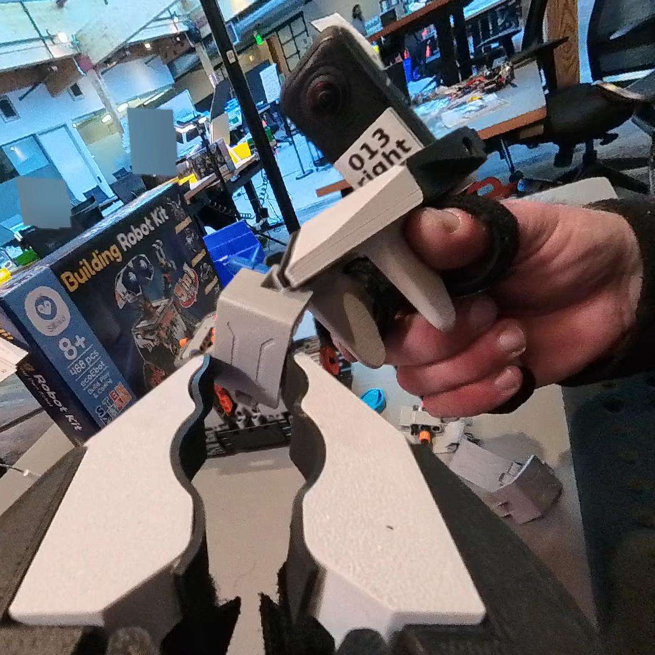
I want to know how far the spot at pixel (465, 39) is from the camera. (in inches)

approx. 121.8in

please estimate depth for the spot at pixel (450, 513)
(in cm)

approx. 7.9cm

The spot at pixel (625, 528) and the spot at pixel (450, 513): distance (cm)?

approx. 21.7cm

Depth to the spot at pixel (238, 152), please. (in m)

approx. 3.760m

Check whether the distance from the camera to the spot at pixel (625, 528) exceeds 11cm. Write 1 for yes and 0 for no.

1

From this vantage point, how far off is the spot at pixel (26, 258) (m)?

approx. 4.148m

